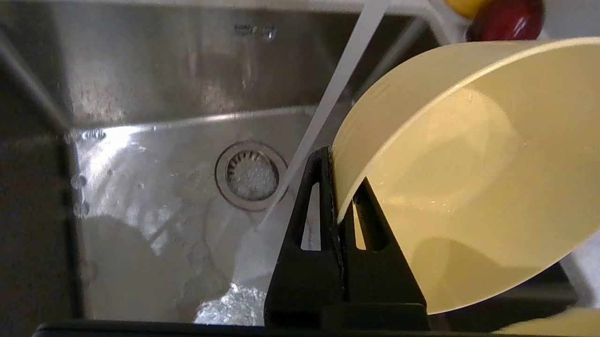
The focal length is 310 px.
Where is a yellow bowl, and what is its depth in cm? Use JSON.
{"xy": [467, 136], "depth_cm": 15.8}
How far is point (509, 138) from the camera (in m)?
0.154
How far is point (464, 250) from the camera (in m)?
0.158
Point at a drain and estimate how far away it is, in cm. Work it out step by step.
Pixel: (251, 165)
Edge pixels: (234, 205), (261, 142)
Size in pixels = √((261 - 234)² + (205 - 142)²) = 69 px
Physical size ≈ 11.3 cm
Depth = focal length · physical size / size in pixels = 310 · 11.3 / 69 = 50.8 cm
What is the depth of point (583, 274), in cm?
35.8
